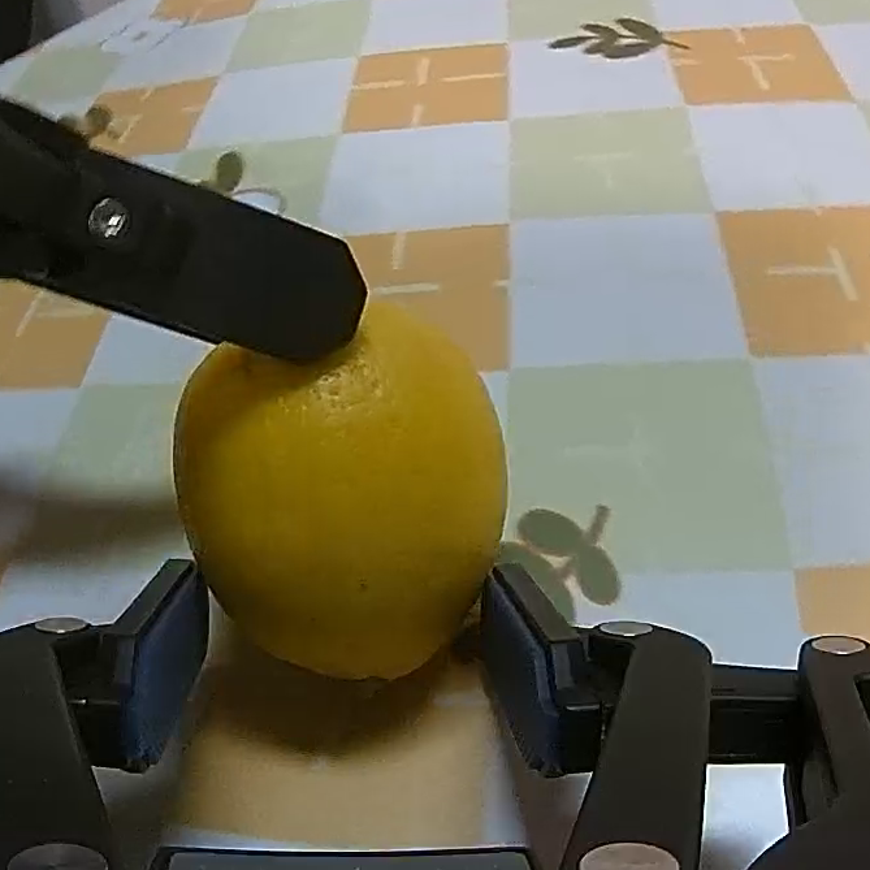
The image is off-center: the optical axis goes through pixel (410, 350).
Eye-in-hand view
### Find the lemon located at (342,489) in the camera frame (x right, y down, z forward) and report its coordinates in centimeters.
-0.1, 1.7, 12.3

